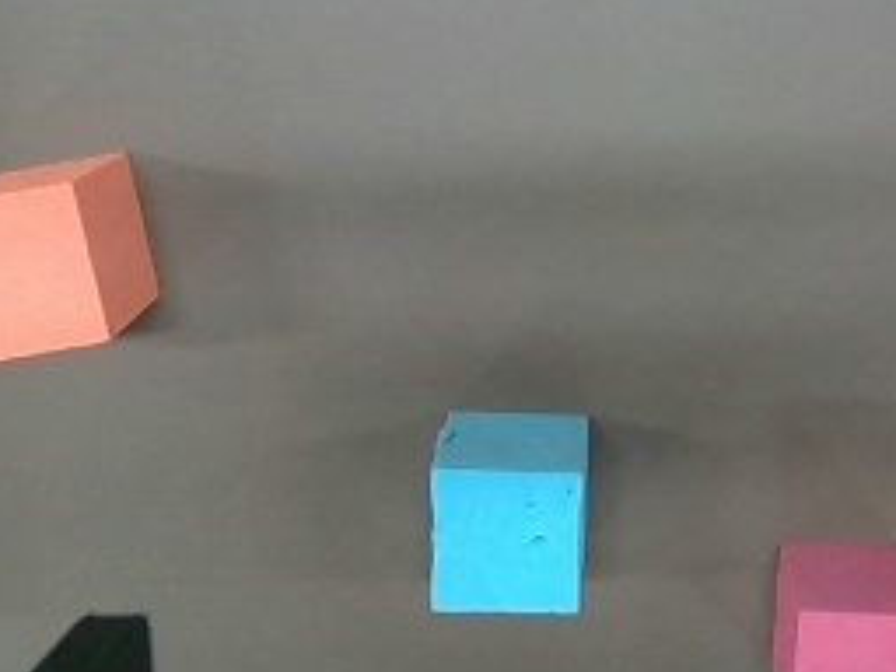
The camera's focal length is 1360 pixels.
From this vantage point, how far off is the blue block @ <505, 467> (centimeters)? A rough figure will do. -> 51
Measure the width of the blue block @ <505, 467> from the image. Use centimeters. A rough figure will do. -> 6
